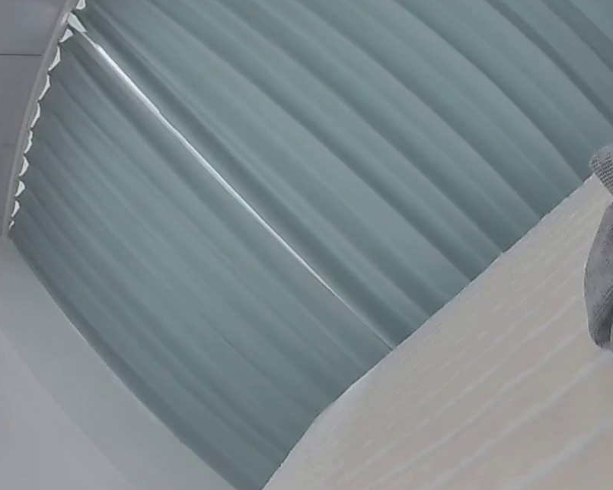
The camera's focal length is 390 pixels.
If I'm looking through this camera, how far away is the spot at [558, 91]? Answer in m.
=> 1.17 metres
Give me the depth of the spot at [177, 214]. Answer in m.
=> 1.90 metres
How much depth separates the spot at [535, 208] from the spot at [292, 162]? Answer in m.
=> 0.37 metres
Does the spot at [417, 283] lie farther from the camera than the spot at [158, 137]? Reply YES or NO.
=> NO
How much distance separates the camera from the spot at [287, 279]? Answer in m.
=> 1.72 metres
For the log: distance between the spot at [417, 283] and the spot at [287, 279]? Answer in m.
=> 0.56 metres
